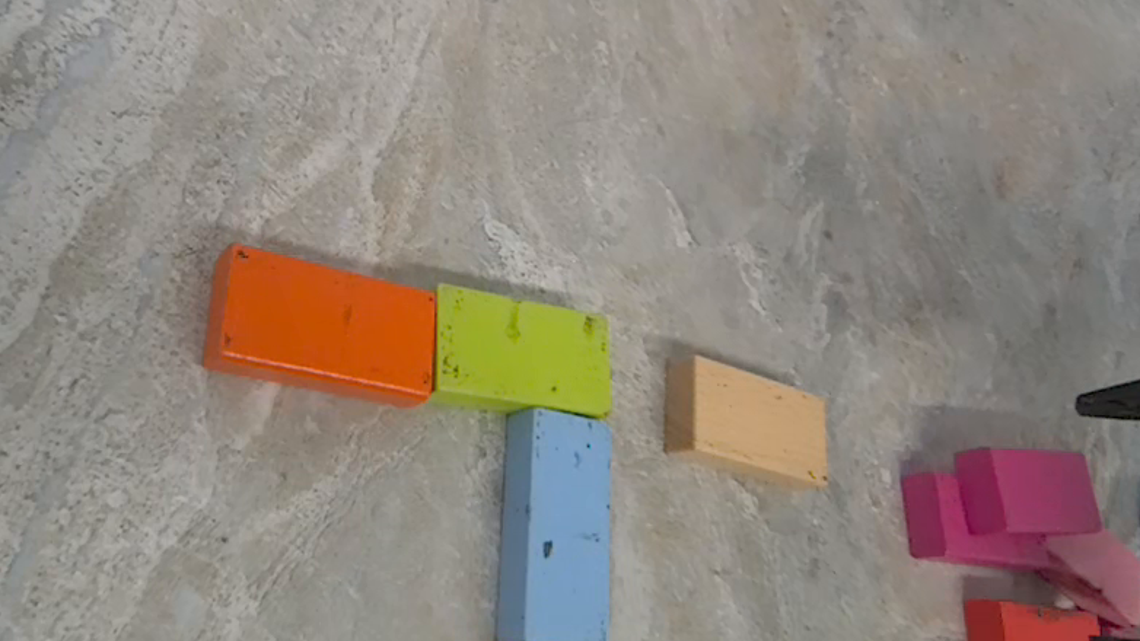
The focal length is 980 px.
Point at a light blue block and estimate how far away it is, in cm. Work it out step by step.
Pixel: (557, 450)
Edges: (501, 529), (608, 532)
Apparent size = √((608 − 501)² + (532 − 529)²) = 107 px
Real size ≈ 3.0 cm
Depth = focal length × real size / apparent size = 980 × 3.0 / 107 = 27.5 cm
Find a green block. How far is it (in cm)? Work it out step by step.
Pixel: (518, 353)
Edges: (520, 408), (527, 302)
Apparent size = √((527 − 520)² + (408 − 302)²) = 106 px
Real size ≈ 2.9 cm
Depth = focal length × real size / apparent size = 980 × 2.9 / 106 = 26.8 cm
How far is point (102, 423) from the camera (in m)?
0.239
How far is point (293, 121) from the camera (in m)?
0.288
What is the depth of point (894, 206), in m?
0.413
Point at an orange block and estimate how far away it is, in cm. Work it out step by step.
Pixel: (324, 329)
Edges: (209, 304), (434, 347)
Apparent size = √((434 − 209)² + (347 − 304)²) = 229 px
Real size ≈ 6.2 cm
Depth = focal length × real size / apparent size = 980 × 6.2 / 229 = 26.5 cm
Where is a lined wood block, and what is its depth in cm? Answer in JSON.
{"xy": [741, 420], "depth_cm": 31.9}
